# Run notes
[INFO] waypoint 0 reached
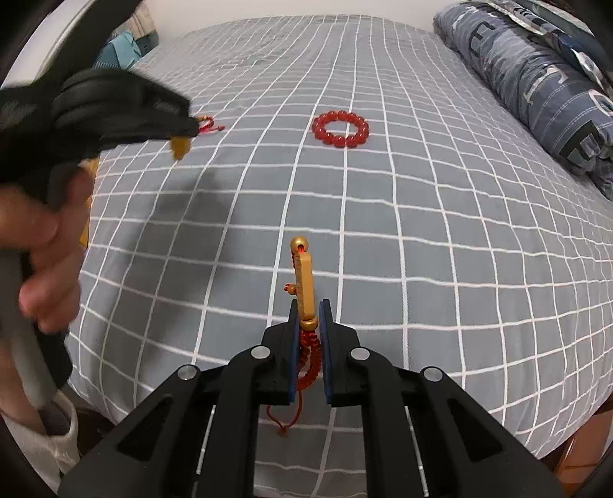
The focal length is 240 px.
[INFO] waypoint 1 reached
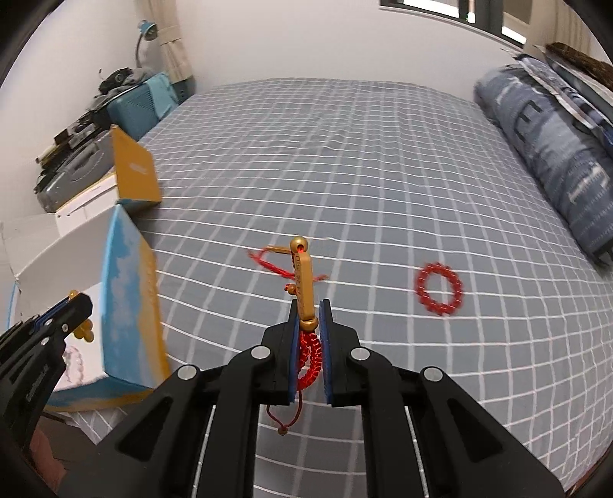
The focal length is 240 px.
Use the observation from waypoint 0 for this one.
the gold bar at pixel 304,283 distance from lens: 9.1 cm.
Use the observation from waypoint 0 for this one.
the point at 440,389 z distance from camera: 5.2 cm.
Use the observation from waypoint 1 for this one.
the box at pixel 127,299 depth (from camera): 19.4 cm.
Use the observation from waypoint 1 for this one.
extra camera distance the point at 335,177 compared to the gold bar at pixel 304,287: 35.8 cm.
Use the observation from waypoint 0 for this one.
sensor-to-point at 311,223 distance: 19.3 cm.
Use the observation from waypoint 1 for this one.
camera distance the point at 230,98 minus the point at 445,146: 26.9 cm.
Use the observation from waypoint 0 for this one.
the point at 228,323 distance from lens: 15.3 cm.
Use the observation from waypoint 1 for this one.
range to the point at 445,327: 24.0 cm.
